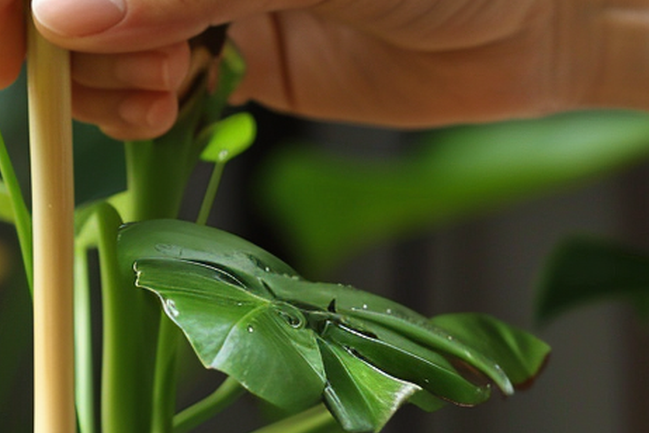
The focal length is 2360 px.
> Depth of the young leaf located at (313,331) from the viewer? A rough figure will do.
21 in.
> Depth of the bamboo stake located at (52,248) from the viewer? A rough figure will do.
23 in.
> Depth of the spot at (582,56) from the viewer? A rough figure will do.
30 in.
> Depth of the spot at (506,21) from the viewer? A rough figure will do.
29 in.
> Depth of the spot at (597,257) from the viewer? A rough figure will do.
30 in.
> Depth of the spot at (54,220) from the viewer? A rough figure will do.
23 in.
